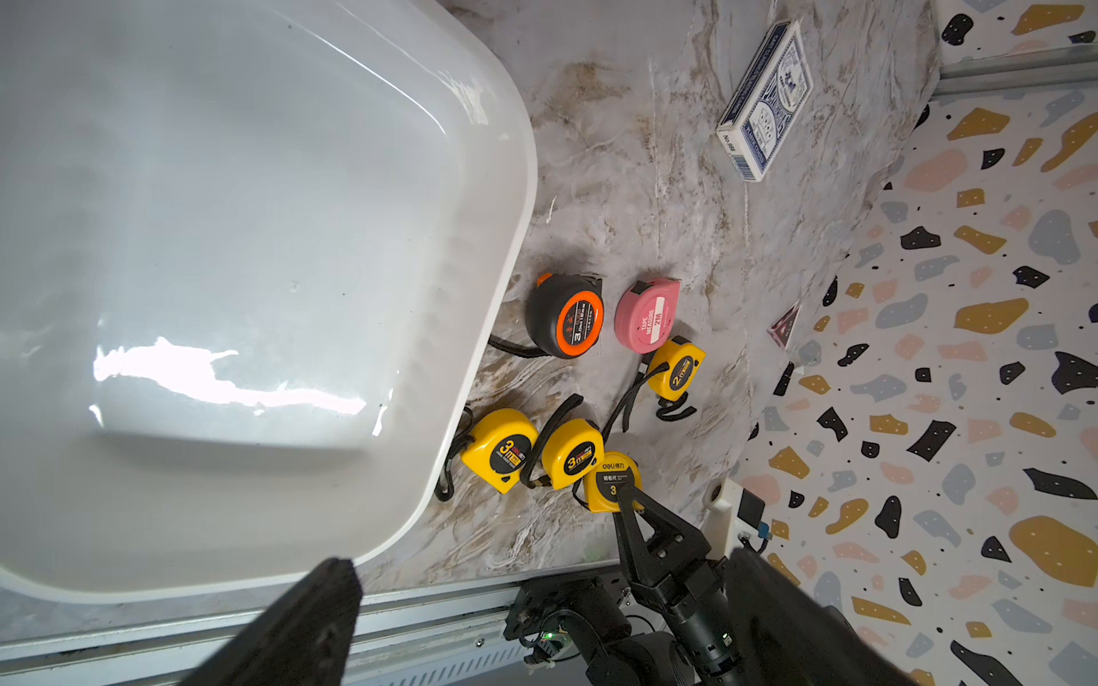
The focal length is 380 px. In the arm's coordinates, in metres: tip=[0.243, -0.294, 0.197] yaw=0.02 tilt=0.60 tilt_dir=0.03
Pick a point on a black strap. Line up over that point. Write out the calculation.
Black strap: at (573, 401)
Spot straight below the gripper: (373, 329)
Gap right in the image ≈ 0.137 m
Gap up in the image ≈ -0.085 m
Image right, in the arm's axes = (cos(yaw), sin(yaw)) = (cos(0.02), sin(0.02)) = (1.000, 0.020)
Image up, in the arm's axes = (-sin(yaw), cos(yaw)) = (-0.020, 1.000)
Move = gap right × image right + gap up × image up = 0.137 × (1.000, 0.020) + (-0.085) × (-0.020, 1.000) = (0.139, -0.082) m
Goal = tip + move = (0.243, -0.294) + (0.139, -0.082) = (0.382, -0.376) m
Length of the move = √(0.139² + (-0.082)²) = 0.161 m
Lined up already (within 0.02 m)? 0.161 ≥ 0.02, so no
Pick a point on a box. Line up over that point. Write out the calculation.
Box: at (772, 94)
Spot straight below the gripper: (373, 329)
Gap right in the image ≈ 0.331 m
Gap up in the image ≈ 0.128 m
Image right, in the arm's axes = (cos(yaw), sin(yaw)) = (cos(0.02), sin(0.02)) = (1.000, 0.020)
Image up, in the arm's axes = (-sin(yaw), cos(yaw)) = (-0.020, 1.000)
Move = gap right × image right + gap up × image up = 0.331 × (1.000, 0.020) + 0.128 × (-0.020, 1.000) = (0.328, 0.135) m
Goal = tip + move = (0.243, -0.294) + (0.328, 0.135) = (0.571, -0.159) m
Length of the move = √(0.328² + 0.135²) = 0.355 m
Lined up already (within 0.02 m)? 0.355 ≥ 0.02, so no
